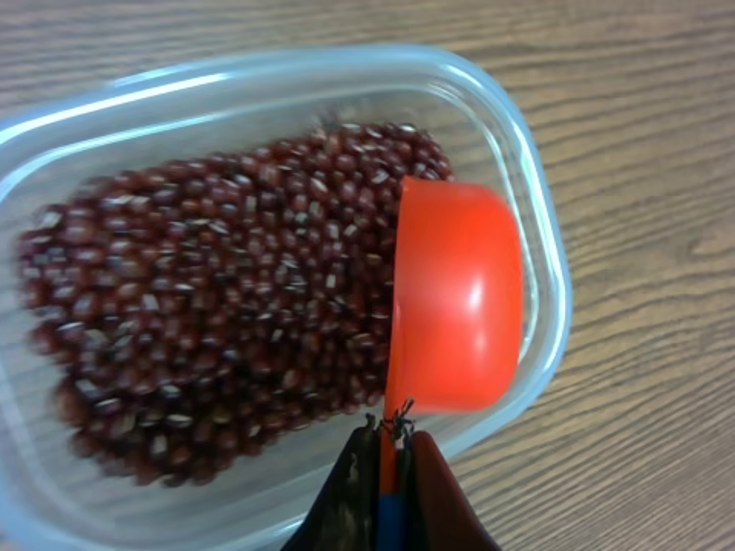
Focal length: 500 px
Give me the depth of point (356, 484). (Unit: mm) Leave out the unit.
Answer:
70
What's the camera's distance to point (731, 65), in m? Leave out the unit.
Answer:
0.268
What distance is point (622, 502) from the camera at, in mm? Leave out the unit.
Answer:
244
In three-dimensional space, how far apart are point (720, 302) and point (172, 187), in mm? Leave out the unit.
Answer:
283
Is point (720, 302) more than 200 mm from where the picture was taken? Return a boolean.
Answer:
True
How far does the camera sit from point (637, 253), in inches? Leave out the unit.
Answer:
9.8
